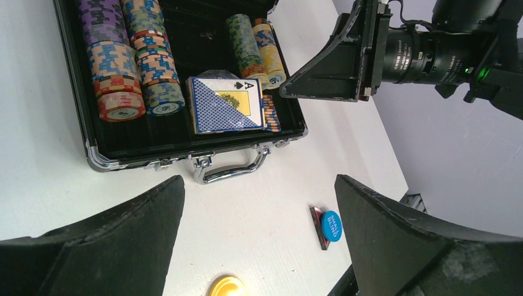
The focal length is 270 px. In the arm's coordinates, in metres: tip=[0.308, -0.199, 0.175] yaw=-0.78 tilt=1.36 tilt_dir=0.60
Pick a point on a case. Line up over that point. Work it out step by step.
Case: pixel (147, 142)
Going straight down, the gripper lands at: (152, 217)
Error right in the image ≈ -0.024 m
Error up in the image ≈ 0.066 m
Image right, in the arm's axes = (cos(yaw), sin(yaw)) = (cos(-0.78), sin(-0.78)) = (0.711, -0.703)
Image up, in the arm's axes = (-sin(yaw), cos(yaw)) = (0.703, 0.711)
Move = error right · image right + error up · image up = -0.024 · (0.711, -0.703) + 0.066 · (0.703, 0.711) = (0.029, 0.064) m
New position = tip + move = (0.308, -0.199) + (0.029, 0.064) = (0.337, -0.135) m
Distance to move = √(0.029² + 0.064²) = 0.070 m
Lined up to begin with (within 0.02 m)? 0.070 ≥ 0.02, so no
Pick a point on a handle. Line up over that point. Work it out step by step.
Handle: pixel (204, 178)
Going straight down, the gripper lands at: (152, 217)
Error right in the image ≈ 0.050 m
Error up in the image ≈ 0.049 m
Image right, in the arm's axes = (cos(yaw), sin(yaw)) = (cos(-0.78), sin(-0.78)) = (0.711, -0.703)
Image up, in the arm's axes = (-sin(yaw), cos(yaw)) = (0.703, 0.711)
Move = error right · image right + error up · image up = 0.050 · (0.711, -0.703) + 0.049 · (0.703, 0.711) = (0.070, 0.000) m
New position = tip + move = (0.308, -0.199) + (0.070, 0.000) = (0.378, -0.199) m
Distance to move = √(0.070² + 0.000²) = 0.070 m
Lined up to begin with (within 0.02 m)? 0.070 ≥ 0.02, so no
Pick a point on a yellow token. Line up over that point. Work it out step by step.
Yellow token: pixel (226, 283)
Going straight down, the gripper lands at: (152, 217)
Error right in the image ≈ 0.091 m
Error up in the image ≈ -0.065 m
Image right, in the arm's axes = (cos(yaw), sin(yaw)) = (cos(-0.78), sin(-0.78)) = (0.711, -0.703)
Image up, in the arm's axes = (-sin(yaw), cos(yaw)) = (0.703, 0.711)
Move = error right · image right + error up · image up = 0.091 · (0.711, -0.703) + (-0.065) · (0.703, 0.711) = (0.019, -0.110) m
New position = tip + move = (0.308, -0.199) + (0.019, -0.110) = (0.327, -0.309) m
Distance to move = √(0.019² + (-0.110)²) = 0.112 m
Lined up to begin with (within 0.02 m)? 0.112 ≥ 0.02, so no
